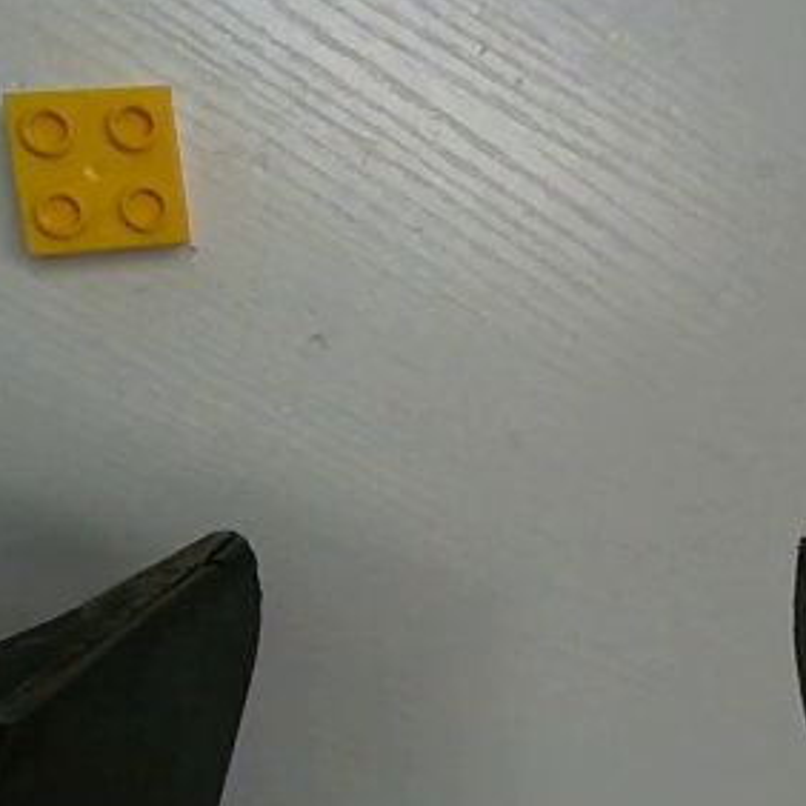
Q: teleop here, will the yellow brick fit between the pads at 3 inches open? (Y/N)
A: Y
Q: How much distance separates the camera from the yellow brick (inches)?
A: approx. 8.7 inches
